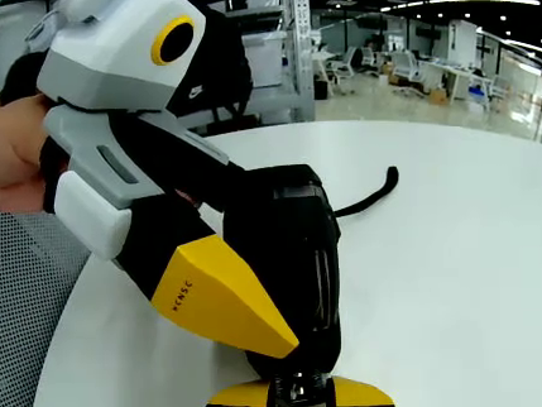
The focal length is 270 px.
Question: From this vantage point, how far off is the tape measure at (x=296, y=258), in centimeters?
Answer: Looks like 10.0 centimeters.

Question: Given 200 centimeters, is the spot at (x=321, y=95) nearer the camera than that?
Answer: Nope

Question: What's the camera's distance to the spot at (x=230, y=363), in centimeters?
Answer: 13.1 centimeters.

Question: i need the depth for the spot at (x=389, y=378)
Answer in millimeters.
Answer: Roughly 107 millimeters from the viewpoint.

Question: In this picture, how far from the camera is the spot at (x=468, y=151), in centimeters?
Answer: Roughly 32.5 centimeters.

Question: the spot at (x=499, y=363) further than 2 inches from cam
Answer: Yep

